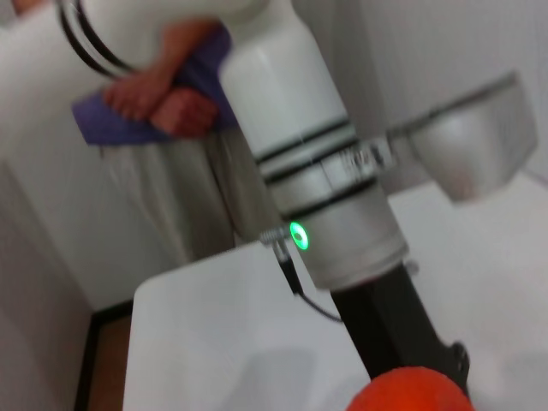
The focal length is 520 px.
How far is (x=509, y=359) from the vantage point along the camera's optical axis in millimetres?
466

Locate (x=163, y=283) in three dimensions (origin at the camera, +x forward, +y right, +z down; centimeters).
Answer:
(73.9, -16.5, 11.0)

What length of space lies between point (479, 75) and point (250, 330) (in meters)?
0.49

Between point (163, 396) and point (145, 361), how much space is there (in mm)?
70

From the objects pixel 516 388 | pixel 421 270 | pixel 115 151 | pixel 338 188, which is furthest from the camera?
pixel 115 151

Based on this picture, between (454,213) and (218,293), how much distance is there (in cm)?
32.9

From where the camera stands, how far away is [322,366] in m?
0.52

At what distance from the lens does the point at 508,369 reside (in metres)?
0.46

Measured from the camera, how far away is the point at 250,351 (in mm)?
566

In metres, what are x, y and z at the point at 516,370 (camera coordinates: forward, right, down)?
(0.453, 0.205, 0.142)

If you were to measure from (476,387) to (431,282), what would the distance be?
5.95 inches

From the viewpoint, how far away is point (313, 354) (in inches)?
21.02

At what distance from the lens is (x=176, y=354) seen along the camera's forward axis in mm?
598

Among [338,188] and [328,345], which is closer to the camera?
[338,188]

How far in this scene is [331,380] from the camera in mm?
497

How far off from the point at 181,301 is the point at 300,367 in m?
0.22

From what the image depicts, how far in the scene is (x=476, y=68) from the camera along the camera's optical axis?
75.1 cm

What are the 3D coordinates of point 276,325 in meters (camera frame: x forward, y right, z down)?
(0.591, -0.004, 0.136)

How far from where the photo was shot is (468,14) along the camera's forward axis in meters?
0.72

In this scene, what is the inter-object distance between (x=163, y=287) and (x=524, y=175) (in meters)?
0.53

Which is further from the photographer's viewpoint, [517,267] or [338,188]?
[517,267]

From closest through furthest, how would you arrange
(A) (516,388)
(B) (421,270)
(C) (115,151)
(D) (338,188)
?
1. (D) (338,188)
2. (A) (516,388)
3. (B) (421,270)
4. (C) (115,151)

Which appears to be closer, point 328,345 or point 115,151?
point 328,345
